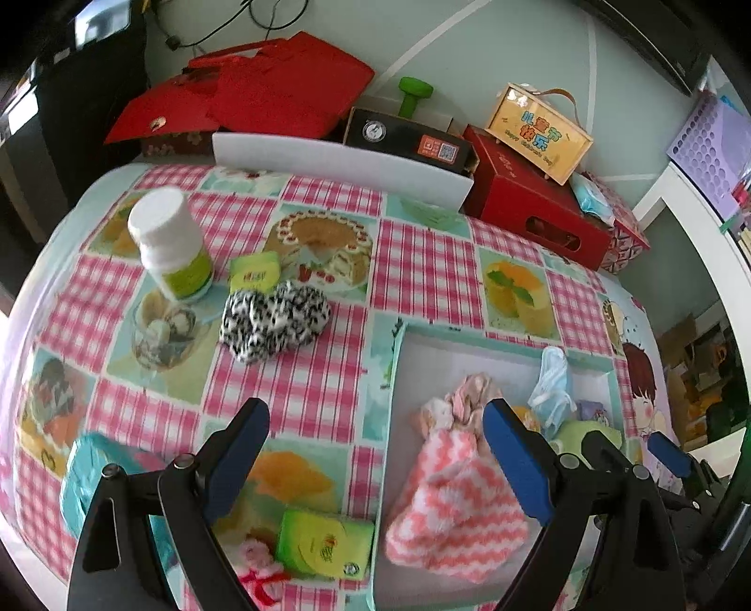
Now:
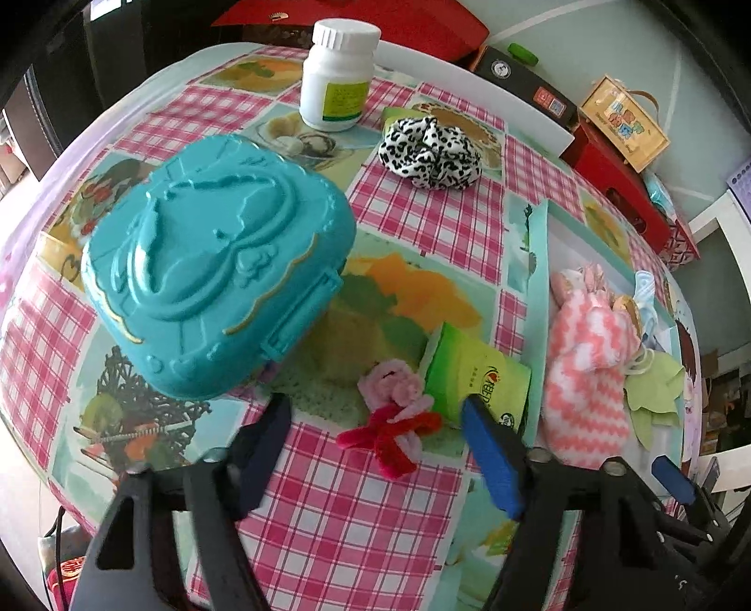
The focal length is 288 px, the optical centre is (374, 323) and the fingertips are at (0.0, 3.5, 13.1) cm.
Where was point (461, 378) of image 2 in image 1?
[302, 549]
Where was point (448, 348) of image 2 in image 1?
[289, 528]
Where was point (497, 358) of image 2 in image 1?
[334, 527]
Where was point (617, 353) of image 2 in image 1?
[451, 520]
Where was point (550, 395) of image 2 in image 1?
[387, 549]
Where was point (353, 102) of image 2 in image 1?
[195, 278]
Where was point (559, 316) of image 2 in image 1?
[417, 459]
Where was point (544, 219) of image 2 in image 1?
[403, 348]
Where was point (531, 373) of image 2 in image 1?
[374, 528]
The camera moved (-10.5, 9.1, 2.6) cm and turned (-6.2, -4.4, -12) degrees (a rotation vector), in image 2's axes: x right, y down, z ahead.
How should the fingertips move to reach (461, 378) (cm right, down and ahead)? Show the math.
Match in image 1: (302, 549)
Lens distortion: too large to triangulate
Depth by eye ≈ 13.4 cm
Right of the camera ≈ 4.2 cm
Down from the camera ≈ 2.7 cm
Offset = (right, down, depth) - fingertips = (4.2, 2.7, 13.4) - (0.0, 3.5, 13.1) = (4.2, -0.8, 0.3) cm
Between the fingers? maybe
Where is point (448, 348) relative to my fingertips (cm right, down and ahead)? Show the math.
Match in image 1: (289, 528)
Lens distortion: too large to triangulate
Depth by eye ≈ 13.8 cm
Right of the camera = (x - centre x) × depth / focal length = (448 - 374) × 13.8 / 288 = 3.5 cm
Down from the camera = (y - centre y) × depth / focal length = (348 - 323) × 13.8 / 288 = 1.2 cm
Offset = (right, down, depth) - fingertips = (3.5, 1.2, 13.8) - (0.0, 3.5, 13.1) = (3.5, -2.3, 0.7) cm
Between the fingers? no
